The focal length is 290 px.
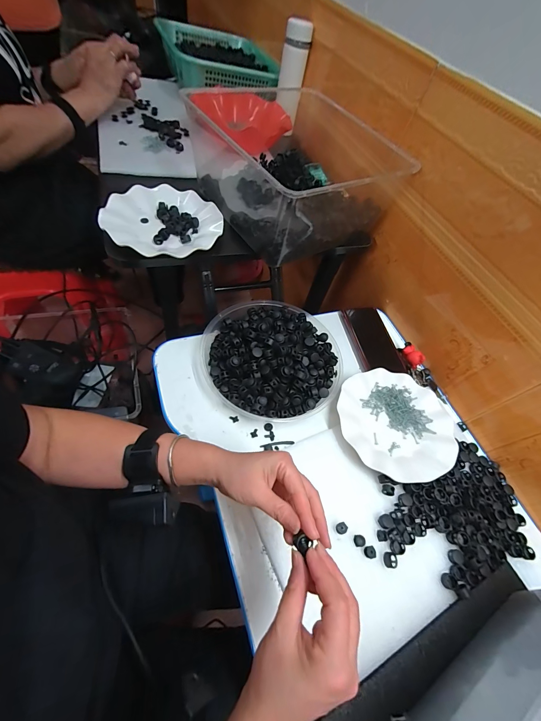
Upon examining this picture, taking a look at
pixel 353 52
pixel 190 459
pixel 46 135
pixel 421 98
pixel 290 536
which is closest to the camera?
pixel 290 536

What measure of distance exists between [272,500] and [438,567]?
271mm

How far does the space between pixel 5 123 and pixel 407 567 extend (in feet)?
3.043

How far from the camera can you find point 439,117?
1.490 ft

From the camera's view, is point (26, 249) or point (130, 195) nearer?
point (130, 195)

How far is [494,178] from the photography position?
0.403 metres

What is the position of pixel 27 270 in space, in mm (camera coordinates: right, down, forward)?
(-623, -232, 748)

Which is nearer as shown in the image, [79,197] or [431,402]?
[431,402]

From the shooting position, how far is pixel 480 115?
0.402m

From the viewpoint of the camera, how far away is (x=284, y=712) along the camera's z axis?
199 millimetres

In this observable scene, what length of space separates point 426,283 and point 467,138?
21.7 cm

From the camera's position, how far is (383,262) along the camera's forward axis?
622mm

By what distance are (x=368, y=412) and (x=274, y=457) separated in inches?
9.36

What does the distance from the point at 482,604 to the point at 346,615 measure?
10.79 inches

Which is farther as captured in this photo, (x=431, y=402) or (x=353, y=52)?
(x=353, y=52)

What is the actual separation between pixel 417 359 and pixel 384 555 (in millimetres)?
328

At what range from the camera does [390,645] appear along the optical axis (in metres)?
0.326

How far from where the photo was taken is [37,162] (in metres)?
0.554

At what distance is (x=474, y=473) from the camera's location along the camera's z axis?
0.452 meters

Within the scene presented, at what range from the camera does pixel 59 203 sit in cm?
62.8

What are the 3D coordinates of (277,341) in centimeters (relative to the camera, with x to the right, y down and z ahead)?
(1.0, -3.0, 46.8)

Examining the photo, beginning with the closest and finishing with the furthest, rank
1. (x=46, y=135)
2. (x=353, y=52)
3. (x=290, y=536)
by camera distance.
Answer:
(x=290, y=536) → (x=46, y=135) → (x=353, y=52)

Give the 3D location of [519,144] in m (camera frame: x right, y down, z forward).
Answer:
(0.316, -0.273, 0.369)
